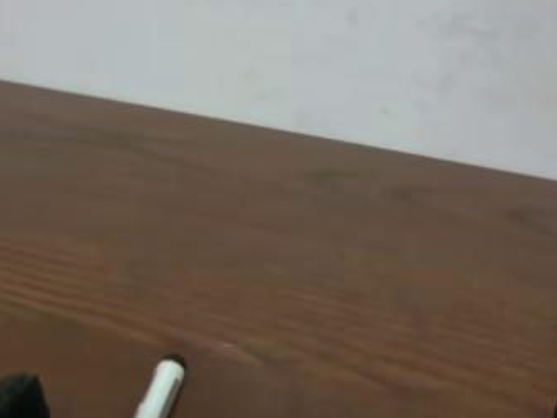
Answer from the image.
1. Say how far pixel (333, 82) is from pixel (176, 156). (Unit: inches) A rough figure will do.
Best guess: 7in.
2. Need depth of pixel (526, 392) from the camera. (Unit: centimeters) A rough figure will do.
Estimated at 33cm.
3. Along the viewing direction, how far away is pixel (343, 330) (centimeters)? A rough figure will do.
Pixel (343, 330) sits about 36cm away.
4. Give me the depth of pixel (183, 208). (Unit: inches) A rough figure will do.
I'd estimate 18in.
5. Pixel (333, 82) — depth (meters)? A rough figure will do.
I'd estimate 0.58m.
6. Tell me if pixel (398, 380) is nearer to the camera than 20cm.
nope
